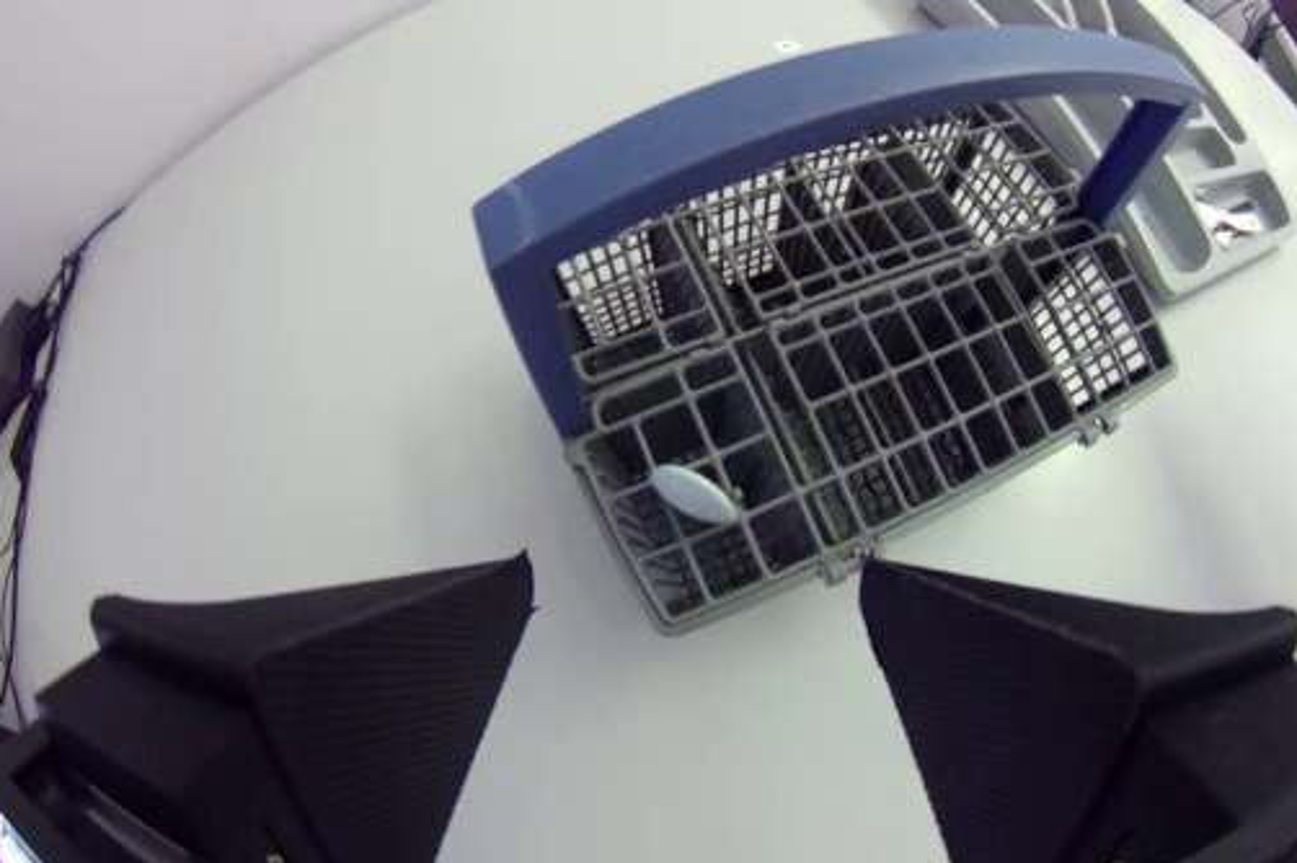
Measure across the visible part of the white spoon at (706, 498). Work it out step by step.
Physical span ≈ 2.6 cm
Edges: (651, 471), (741, 516)
Span in pixels = √((741 − 651)² + (516 − 471)²) = 101 px
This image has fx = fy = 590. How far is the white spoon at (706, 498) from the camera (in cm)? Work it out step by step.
Distance = focal length × physical span ÷ span in pixels = 590 × 2.6 ÷ 101 = 15.2 cm
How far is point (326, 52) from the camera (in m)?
0.421
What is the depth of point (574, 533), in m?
0.281
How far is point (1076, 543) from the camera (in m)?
0.268
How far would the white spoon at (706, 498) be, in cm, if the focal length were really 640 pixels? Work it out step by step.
Distance = focal length × physical span ÷ span in pixels = 640 × 2.6 ÷ 101 = 16.5 cm
